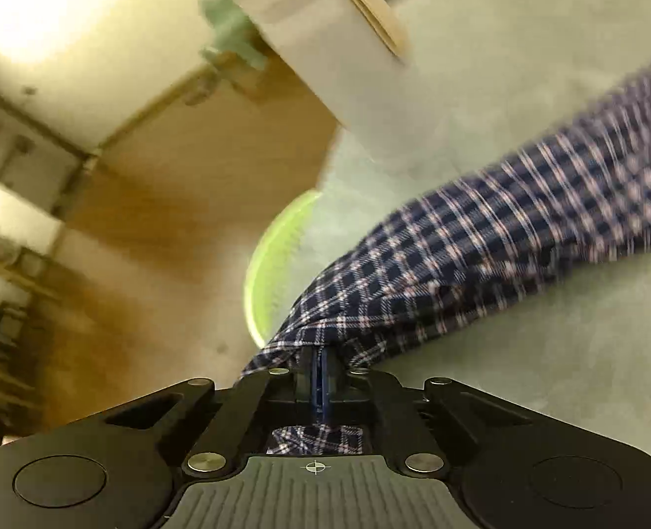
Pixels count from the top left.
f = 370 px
Q1. In this picture, how far from the camera is the spot at pixel (601, 467), in millimetres?
A1. Approx. 48 mm

Q2. Can you tell me which is farther away, the spot at pixel (457, 506) or the spot at pixel (185, 433)?
A2. The spot at pixel (185, 433)

Q3. Tell me if the spot at pixel (206, 506) is nearer to the camera than 100 mm. (Y/N)
A3. Y

Q4. how far away is the spot at pixel (378, 392) from the spot at pixel (206, 506)
Report lengths in millimetres.
A4. Approx. 52 mm

Q5. So how far away from us is the spot at pixel (183, 426) in this picture, in millimetres?
A5. Approx. 69 mm

Q6. Determine the distance from the spot at pixel (183, 426) to the spot at pixel (388, 401). Report lengths in millimetres.
A6. Approx. 47 mm

Q7. how far the spot at pixel (457, 506) from the spot at pixel (185, 433)
Report lengths in millimetres.
A7. Approx. 56 mm

